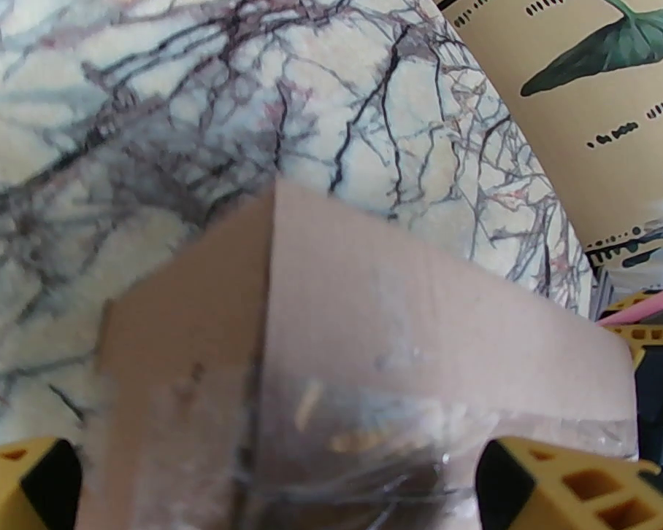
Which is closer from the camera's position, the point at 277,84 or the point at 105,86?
the point at 105,86

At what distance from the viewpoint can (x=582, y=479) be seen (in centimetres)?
7.7

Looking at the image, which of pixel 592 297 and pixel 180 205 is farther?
pixel 592 297

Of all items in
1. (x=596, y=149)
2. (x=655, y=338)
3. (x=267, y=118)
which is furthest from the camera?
(x=596, y=149)

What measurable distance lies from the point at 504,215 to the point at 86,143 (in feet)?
1.294

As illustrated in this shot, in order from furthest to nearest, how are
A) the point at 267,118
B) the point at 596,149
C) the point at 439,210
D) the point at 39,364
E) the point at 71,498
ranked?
the point at 596,149
the point at 439,210
the point at 267,118
the point at 39,364
the point at 71,498

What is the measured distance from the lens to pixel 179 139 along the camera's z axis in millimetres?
270

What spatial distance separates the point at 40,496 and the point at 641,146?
0.674 m

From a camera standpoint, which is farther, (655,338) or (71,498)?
(655,338)

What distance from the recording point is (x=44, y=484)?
0.242 ft

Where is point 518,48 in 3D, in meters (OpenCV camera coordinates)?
(0.247, -0.269, 0.543)

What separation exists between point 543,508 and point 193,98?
0.936 ft

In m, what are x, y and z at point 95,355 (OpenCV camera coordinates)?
(-0.114, 0.046, 0.217)

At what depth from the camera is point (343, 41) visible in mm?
384

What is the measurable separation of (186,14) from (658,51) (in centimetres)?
52.7

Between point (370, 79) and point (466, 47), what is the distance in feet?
0.701

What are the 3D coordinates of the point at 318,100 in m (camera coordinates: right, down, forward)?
(-0.008, -0.121, 0.348)

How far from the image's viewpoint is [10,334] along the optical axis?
19.2 cm

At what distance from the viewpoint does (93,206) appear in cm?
23.1

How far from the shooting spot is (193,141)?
27.7 centimetres

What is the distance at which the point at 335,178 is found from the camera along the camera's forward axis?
340 millimetres

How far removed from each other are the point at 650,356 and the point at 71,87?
0.356 m

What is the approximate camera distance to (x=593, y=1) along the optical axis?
44.7 cm
